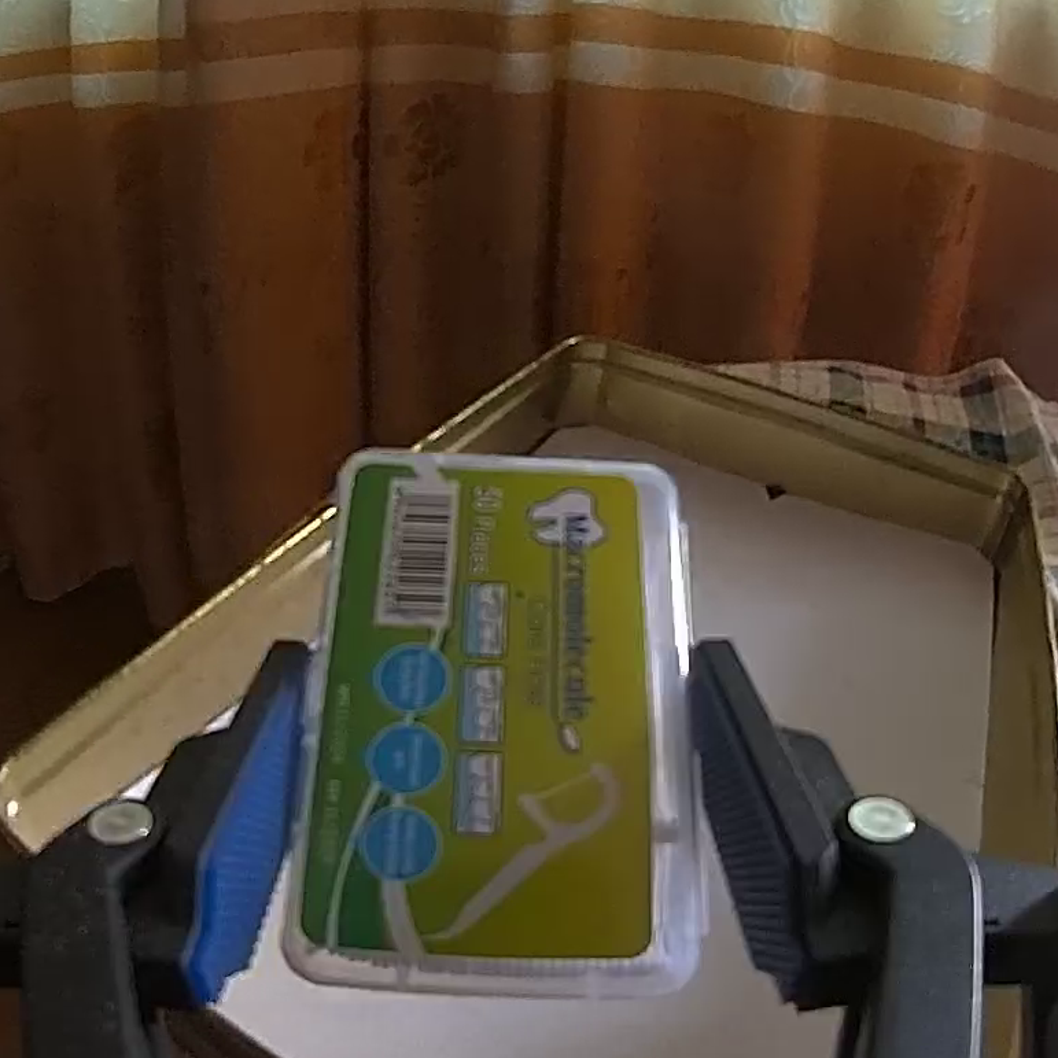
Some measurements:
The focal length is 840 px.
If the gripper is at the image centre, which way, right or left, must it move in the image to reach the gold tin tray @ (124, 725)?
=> Left
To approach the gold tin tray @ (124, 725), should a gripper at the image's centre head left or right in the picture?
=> Left
